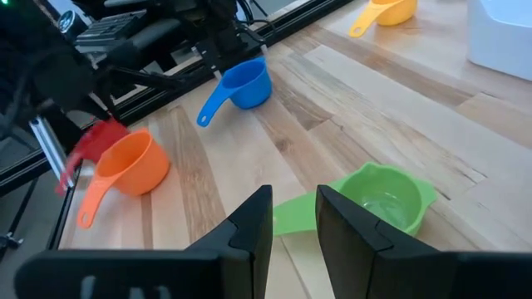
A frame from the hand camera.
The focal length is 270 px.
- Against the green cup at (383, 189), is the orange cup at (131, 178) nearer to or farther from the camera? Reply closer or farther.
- Farther.
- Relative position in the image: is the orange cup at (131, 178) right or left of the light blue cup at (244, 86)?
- Left.
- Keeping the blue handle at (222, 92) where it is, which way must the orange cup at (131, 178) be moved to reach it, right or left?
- Right.
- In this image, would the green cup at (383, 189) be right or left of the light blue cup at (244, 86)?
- Right.
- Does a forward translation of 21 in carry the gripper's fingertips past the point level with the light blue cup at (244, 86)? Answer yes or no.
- Yes.
